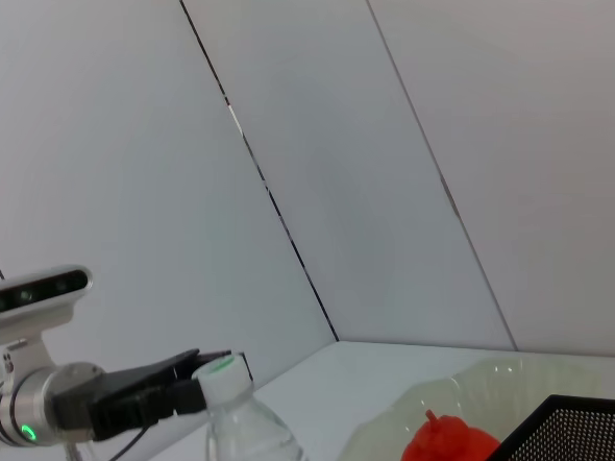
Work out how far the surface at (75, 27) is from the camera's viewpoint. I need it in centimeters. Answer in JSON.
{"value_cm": 92.5}
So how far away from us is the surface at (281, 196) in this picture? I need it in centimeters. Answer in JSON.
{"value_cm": 101.0}
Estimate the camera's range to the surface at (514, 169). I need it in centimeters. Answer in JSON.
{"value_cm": 60.8}
